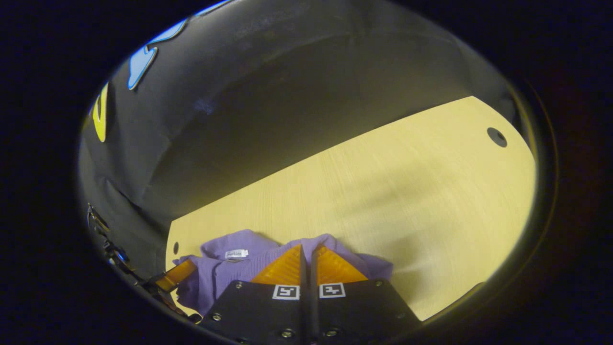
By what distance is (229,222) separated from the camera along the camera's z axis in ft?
0.89

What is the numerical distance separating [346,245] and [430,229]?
0.328 feet

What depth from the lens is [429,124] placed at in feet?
0.65

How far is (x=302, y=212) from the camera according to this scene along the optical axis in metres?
0.21

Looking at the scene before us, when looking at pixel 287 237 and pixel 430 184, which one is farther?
pixel 287 237

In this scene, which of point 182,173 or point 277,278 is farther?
point 182,173

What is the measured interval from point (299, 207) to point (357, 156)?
12.6 centimetres

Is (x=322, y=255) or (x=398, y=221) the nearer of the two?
(x=322, y=255)

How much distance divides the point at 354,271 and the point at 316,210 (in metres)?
0.12

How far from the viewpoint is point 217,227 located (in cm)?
27.8

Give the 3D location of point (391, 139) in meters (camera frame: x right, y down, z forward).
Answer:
(0.140, -0.070, 0.222)

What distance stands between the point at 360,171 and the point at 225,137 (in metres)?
0.22

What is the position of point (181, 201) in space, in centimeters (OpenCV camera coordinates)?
(-38.6, 8.5, 34.9)

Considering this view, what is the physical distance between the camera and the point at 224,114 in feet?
0.62

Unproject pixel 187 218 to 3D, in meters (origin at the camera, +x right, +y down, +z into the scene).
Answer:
(-0.398, 0.158, 0.379)

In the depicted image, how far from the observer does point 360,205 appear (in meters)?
0.18

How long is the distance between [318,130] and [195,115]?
0.21 metres

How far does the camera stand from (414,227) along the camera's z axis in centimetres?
13.0

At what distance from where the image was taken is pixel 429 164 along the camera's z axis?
16.4 centimetres

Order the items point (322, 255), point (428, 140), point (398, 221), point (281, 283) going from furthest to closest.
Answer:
point (428, 140) > point (398, 221) > point (322, 255) > point (281, 283)

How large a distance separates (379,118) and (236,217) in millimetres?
342

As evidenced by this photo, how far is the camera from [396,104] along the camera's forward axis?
0.21 m

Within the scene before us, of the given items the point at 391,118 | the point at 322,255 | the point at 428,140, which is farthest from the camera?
the point at 391,118
